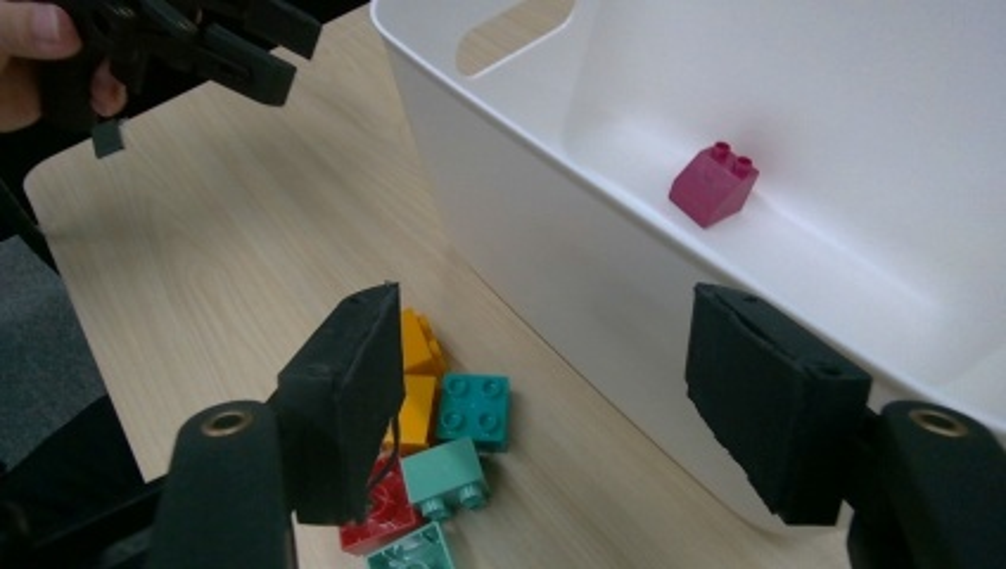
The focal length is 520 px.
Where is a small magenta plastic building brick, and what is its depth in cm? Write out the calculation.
Pixel: (715, 183)
Endpoints: (690, 164), (741, 207)
Size in pixels = √((741 − 690)² + (207 − 164)²) = 67 px
Real size ≈ 3.9 cm
Distance from the camera = focal length × real size / size in pixels = 520 × 3.9 / 67 = 30.3 cm
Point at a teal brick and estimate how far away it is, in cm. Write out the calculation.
Pixel: (444, 480)
Endpoints: (407, 493), (479, 470)
Size in pixels = √((479 − 407)² + (493 − 470)²) = 76 px
Real size ≈ 3.0 cm
Distance from the camera = focal length × real size / size in pixels = 520 × 3.0 / 76 = 20.5 cm
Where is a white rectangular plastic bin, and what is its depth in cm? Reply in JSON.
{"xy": [848, 88], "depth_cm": 24.3}
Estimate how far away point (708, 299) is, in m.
0.090
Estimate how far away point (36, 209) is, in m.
0.377
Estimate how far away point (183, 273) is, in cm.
32.8
